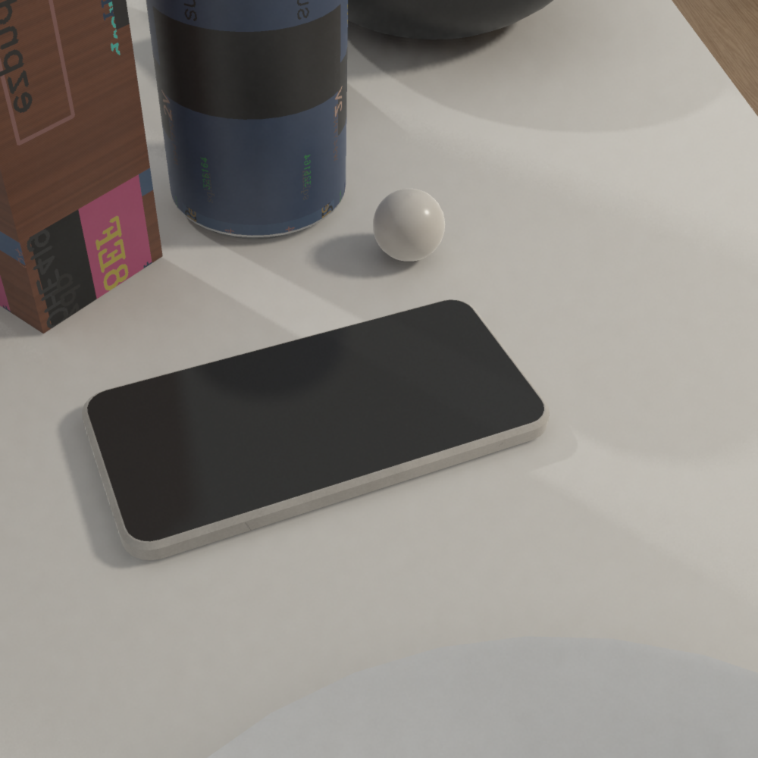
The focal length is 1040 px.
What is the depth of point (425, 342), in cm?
36.9
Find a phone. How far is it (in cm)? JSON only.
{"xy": [305, 425], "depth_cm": 33.9}
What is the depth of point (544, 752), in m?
0.258
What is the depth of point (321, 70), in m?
0.380
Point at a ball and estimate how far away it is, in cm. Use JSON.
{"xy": [408, 224], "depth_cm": 39.5}
